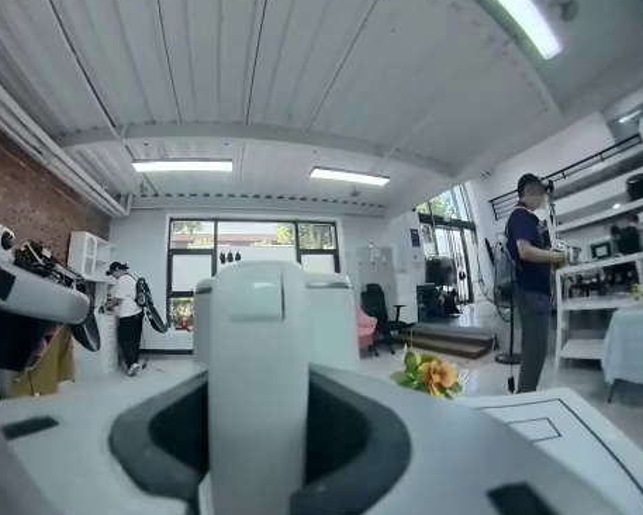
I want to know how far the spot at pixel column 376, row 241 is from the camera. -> That's 473 centimeters.
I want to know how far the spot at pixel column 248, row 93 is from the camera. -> That's 163 centimeters.
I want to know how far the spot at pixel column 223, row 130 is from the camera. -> That's 190 centimeters.
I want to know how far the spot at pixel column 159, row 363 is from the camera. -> That's 234 centimeters.
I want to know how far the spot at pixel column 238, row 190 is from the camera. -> That's 343 centimeters.
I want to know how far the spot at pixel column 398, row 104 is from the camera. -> That's 202 centimeters.
